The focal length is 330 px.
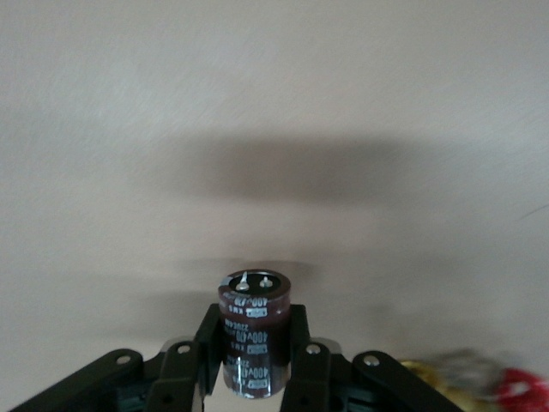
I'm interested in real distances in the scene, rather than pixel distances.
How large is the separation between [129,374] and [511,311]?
18.9 cm

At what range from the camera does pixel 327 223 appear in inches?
6.59

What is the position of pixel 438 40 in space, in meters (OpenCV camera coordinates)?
(0.074, -0.078, 0.151)

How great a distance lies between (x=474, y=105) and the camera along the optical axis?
157mm

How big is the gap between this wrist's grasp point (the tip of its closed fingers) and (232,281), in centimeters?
3.6

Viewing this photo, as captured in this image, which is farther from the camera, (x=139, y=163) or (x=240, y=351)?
(x=139, y=163)

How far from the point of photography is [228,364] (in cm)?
13.8

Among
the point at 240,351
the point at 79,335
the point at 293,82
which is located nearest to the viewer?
the point at 240,351

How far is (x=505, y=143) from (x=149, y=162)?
17.3 cm

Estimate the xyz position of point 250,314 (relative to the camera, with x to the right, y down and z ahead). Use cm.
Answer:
(-1.0, 4.1, 13.0)

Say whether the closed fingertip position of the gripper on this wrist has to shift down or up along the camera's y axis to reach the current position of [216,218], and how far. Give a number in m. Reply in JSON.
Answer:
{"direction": "up", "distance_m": 0.058}

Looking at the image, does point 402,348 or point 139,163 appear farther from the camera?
point 402,348

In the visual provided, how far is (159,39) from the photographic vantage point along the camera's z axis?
0.149 metres

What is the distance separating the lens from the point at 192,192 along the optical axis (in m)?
0.163

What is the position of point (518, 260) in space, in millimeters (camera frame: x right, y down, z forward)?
(127, 27, 173)

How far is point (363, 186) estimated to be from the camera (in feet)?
0.538

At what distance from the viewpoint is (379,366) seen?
0.347 feet

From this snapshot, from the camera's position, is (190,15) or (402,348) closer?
(190,15)

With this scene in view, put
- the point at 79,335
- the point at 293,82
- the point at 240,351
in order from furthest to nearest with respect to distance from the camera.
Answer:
the point at 79,335 → the point at 293,82 → the point at 240,351

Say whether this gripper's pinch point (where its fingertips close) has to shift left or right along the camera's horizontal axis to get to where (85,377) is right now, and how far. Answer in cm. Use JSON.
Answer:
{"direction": "left", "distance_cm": 4.8}

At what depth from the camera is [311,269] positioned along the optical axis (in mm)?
172

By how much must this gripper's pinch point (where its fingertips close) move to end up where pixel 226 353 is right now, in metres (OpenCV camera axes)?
(-0.011, -0.002, -0.026)

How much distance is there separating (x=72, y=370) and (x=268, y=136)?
0.543ft

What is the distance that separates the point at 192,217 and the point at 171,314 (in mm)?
54

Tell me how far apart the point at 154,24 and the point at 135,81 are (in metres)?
0.026

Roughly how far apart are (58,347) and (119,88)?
14.0 centimetres

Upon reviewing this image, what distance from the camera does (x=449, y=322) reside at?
17.9 centimetres
